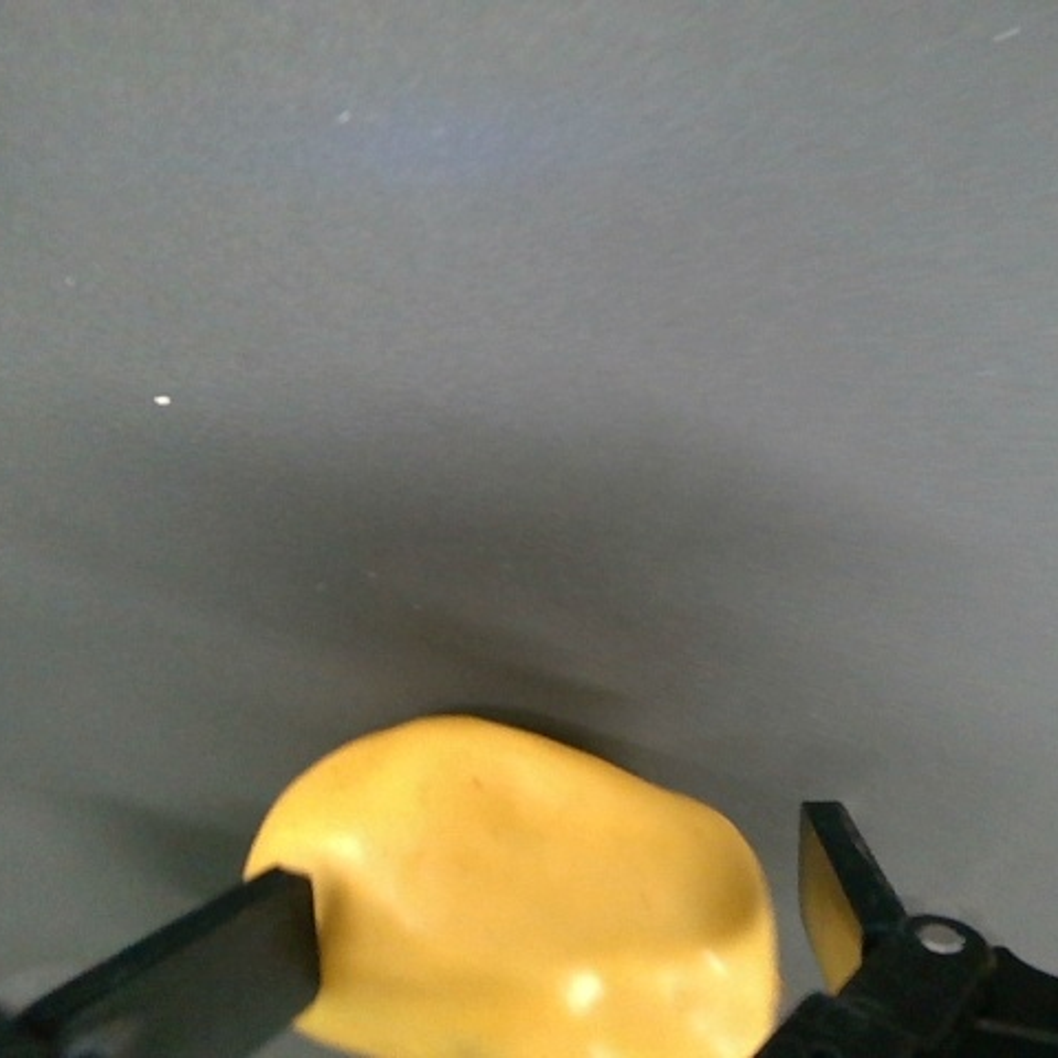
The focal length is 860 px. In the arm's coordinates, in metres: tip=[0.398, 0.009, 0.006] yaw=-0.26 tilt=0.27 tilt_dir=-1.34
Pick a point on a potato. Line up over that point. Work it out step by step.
Potato: pixel (530, 891)
Going straight down, the gripper lands at: (557, 861)
Gap right in the picture ≈ -0.006 m
Gap up in the picture ≈ 0.015 m, ignoring height (the point only appears below the landing spot because of the viewpoint)
Picture right, in the arm's axes = (cos(yaw), sin(yaw)) = (cos(-0.26), sin(-0.26)) = (0.966, -0.257)
Picture up, in the arm's axes = (-sin(yaw), cos(yaw)) = (0.257, 0.966)
Move = gap right · picture right + gap up · picture up = -0.006 · (0.966, -0.257) + 0.015 · (0.257, 0.966) = (-0.002, 0.016) m
Goal = tip + move = (0.398, 0.009) + (-0.002, 0.016) = (0.396, 0.025) m
Distance to move = √((-0.002)² + 0.016²) = 0.016 m
Lined up before the move (within 0.02 m)? 0.016 < 0.02, so yes
